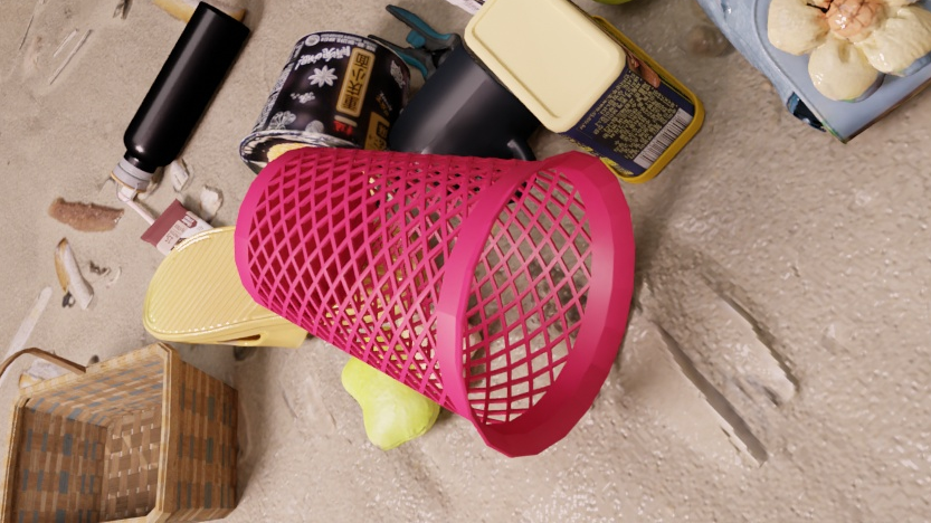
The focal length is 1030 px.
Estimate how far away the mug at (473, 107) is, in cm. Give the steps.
Edge pixels: (392, 124), (540, 124)
Real size across the view ≈ 11.0 cm
Apparent size = 540 − 392 = 148 px
Distance from the camera = focal length × real size / apparent size = 1030 × 11.0 / 148 = 76.6 cm
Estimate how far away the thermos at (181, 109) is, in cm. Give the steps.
Edge pixels: (228, 14), (127, 188)
Real size across the view ≈ 21.4 cm
Apparent size = √((228 − 127)² + (188 − 14)²) = 201 px
Distance from the camera = focal length × real size / apparent size = 1030 × 21.4 / 201 = 109.7 cm
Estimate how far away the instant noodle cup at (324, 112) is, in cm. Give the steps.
Edge pixels: (241, 159), (408, 66)
Real size across the view ≈ 15.9 cm
Apparent size = √((408 − 241)² + (159 − 66)²) = 191 px
Distance from the camera = focal length × real size / apparent size = 1030 × 15.9 / 191 = 85.7 cm
